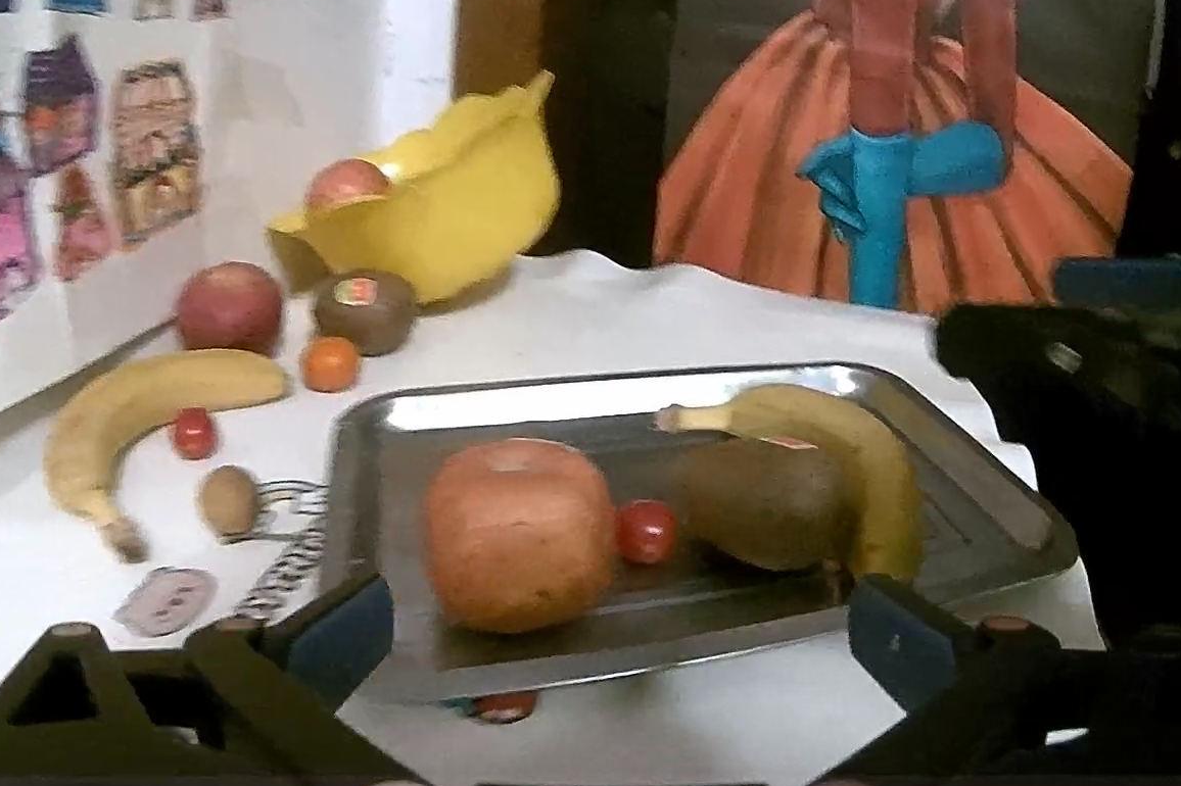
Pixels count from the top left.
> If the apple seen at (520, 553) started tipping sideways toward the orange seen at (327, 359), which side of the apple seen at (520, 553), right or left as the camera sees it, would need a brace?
Left.
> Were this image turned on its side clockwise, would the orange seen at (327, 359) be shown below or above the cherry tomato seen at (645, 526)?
Above.
